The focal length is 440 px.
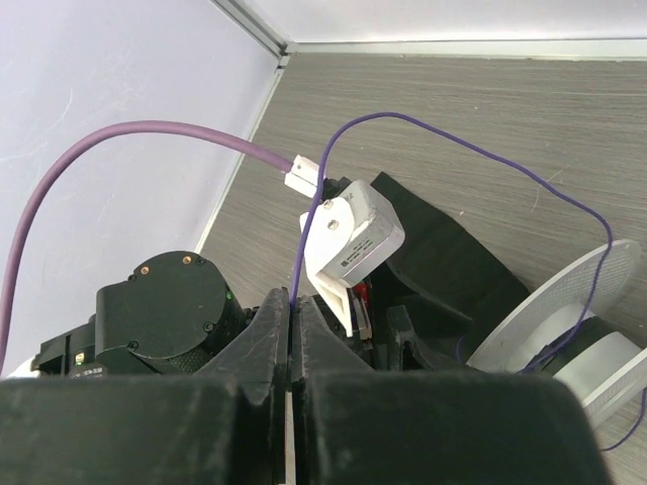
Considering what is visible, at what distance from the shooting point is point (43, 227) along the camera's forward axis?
28.47 inches

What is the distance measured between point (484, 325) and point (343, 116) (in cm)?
41.2

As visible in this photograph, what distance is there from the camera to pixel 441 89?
62.6 cm

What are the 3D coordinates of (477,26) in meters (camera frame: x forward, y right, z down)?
(0.602, 0.208, -0.292)

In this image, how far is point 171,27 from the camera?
2.523 ft

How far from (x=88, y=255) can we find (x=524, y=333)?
2.456 ft

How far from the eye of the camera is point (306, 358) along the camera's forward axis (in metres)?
0.086

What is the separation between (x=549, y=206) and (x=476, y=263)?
99mm

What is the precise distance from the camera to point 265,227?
0.760m

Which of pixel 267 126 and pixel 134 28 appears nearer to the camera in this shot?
pixel 134 28

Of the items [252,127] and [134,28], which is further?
[252,127]

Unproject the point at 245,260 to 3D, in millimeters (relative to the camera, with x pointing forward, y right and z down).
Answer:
(767, -139, 32)

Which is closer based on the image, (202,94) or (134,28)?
(134,28)

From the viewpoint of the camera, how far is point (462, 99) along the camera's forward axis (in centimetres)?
60.2

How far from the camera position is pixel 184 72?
0.811m

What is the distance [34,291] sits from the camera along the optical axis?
0.744 meters

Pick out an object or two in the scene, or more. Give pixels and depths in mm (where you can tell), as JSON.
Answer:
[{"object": "cable", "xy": [403, 115]}, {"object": "spool", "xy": [584, 323], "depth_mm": 331}]

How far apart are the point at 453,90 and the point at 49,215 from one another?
2.228 feet
